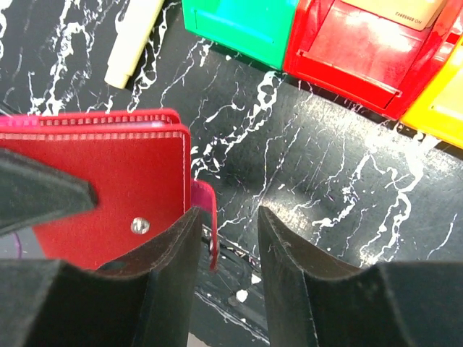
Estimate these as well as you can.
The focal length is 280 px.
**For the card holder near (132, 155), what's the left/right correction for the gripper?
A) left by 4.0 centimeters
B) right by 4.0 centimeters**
A

